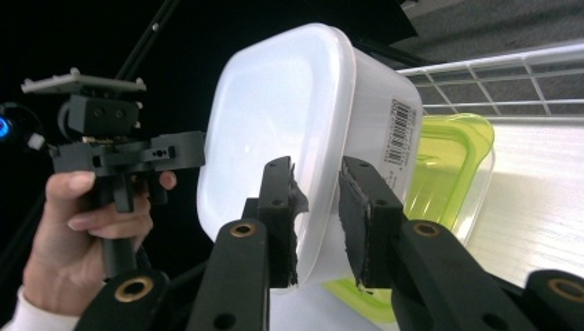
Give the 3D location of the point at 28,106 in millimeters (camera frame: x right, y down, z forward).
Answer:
(-795, -176, 897)

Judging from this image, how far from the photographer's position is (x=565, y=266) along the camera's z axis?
0.142 meters

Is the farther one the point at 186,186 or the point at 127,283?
the point at 186,186

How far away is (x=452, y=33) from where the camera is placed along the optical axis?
1.391m

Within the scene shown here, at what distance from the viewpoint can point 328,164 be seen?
0.101 m

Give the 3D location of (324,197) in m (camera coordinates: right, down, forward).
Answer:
(0.011, 0.011, 0.102)

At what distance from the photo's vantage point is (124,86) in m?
0.250

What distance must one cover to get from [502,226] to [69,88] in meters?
0.310

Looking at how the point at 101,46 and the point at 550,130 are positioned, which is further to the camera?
the point at 101,46

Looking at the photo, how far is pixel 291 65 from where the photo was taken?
0.125 meters

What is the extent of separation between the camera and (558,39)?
40.74 inches

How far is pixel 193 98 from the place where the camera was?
118.2cm

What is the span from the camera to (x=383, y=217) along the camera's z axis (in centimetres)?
7.4

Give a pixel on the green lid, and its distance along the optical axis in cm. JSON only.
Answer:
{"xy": [456, 157], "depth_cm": 15.4}

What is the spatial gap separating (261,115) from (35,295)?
24.8 cm

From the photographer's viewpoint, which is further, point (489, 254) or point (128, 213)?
point (128, 213)

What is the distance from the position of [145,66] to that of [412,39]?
1.289 metres

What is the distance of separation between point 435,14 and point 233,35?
1.061 meters
